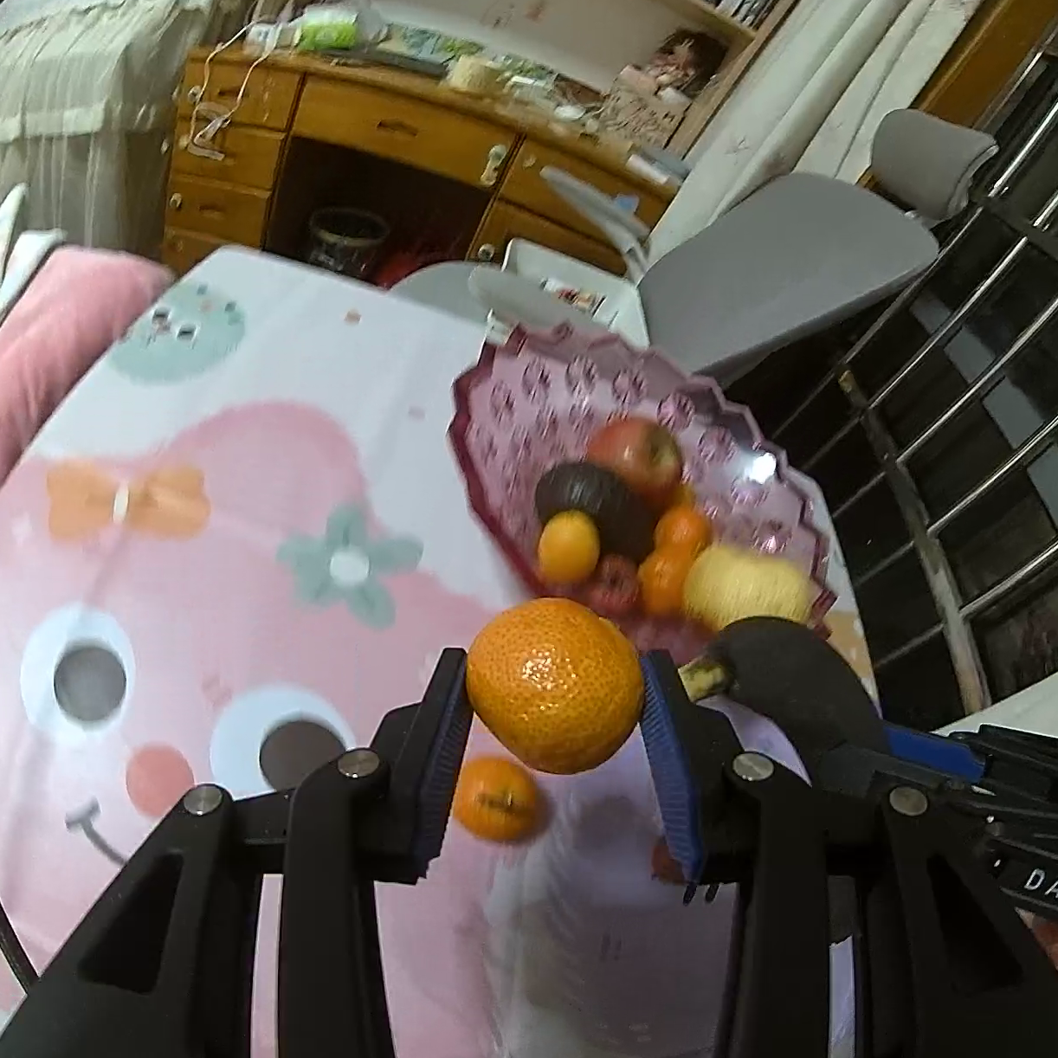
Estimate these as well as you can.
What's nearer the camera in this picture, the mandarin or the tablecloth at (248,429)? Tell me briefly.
Should be the mandarin.

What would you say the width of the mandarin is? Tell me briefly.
1.5in wide.

